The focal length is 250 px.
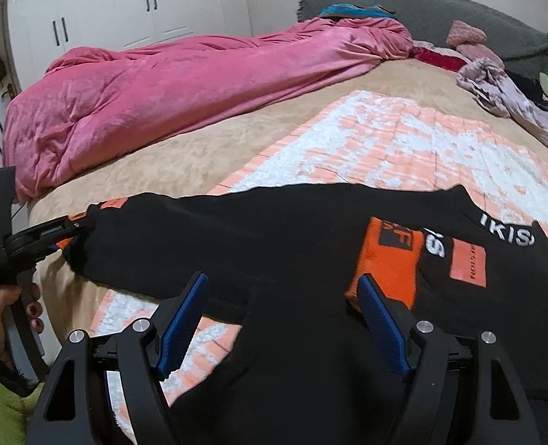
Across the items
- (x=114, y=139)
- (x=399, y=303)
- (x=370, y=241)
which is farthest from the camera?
(x=114, y=139)

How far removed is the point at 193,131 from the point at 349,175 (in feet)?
1.099

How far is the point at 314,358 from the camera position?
0.467 ft

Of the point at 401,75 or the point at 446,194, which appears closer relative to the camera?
the point at 446,194

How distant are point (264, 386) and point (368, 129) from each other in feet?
1.342

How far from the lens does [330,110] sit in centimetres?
45.0

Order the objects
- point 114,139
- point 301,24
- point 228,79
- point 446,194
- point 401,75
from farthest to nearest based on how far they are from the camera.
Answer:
point 301,24 > point 401,75 > point 228,79 > point 114,139 > point 446,194

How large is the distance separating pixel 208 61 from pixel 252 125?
0.818ft

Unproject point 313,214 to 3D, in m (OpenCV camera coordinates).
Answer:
(0.037, -0.008, 0.226)

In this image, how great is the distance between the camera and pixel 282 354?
5.71 inches

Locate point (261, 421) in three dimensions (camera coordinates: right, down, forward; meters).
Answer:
(-0.009, 0.126, 0.115)

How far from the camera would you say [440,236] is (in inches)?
7.25

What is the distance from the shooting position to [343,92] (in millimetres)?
555

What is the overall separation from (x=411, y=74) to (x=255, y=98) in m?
0.733

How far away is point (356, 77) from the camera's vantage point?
2.252ft

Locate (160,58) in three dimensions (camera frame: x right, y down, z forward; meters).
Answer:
(-0.301, -0.423, 0.476)

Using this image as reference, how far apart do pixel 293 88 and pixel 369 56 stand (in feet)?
1.631

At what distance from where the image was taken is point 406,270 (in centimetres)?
16.9

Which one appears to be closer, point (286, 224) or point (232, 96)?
point (286, 224)

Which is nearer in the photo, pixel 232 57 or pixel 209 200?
pixel 209 200

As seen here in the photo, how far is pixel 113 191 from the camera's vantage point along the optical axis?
1.106ft

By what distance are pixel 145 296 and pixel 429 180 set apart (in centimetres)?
34.7

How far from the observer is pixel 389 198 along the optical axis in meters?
0.225
